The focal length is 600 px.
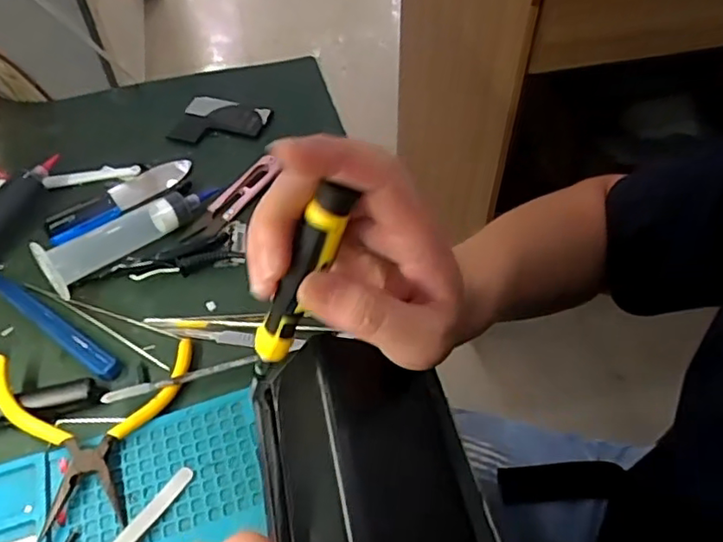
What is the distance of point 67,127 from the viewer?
543mm

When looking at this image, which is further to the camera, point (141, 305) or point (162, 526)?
point (141, 305)

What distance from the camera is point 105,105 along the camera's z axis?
56.0cm

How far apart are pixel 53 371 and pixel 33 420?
0.050 metres

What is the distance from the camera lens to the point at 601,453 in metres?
0.616

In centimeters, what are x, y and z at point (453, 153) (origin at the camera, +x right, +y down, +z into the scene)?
(18.6, -23.8, 120.8)

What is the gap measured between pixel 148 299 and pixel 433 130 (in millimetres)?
912

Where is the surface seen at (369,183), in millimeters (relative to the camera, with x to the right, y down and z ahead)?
(3, -33, 223)

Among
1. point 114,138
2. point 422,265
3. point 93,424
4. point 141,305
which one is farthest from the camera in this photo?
point 114,138

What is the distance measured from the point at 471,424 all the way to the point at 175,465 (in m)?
0.370

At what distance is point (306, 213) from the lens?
0.763 ft

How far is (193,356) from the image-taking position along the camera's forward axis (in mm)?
388

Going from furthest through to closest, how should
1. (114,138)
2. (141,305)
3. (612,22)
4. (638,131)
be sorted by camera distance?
1. (638,131)
2. (612,22)
3. (114,138)
4. (141,305)

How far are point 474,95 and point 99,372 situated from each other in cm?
86.5

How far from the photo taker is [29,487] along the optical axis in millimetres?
331

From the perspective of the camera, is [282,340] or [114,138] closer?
[282,340]

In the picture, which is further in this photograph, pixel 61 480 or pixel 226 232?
pixel 226 232

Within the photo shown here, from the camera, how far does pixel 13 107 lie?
54.0 cm

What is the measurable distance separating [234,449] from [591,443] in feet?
1.398

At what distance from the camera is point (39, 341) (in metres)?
0.389

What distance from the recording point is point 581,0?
2.341 ft

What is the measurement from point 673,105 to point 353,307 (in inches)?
48.42

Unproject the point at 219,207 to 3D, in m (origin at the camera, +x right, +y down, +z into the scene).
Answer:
(-0.110, -0.050, 0.460)
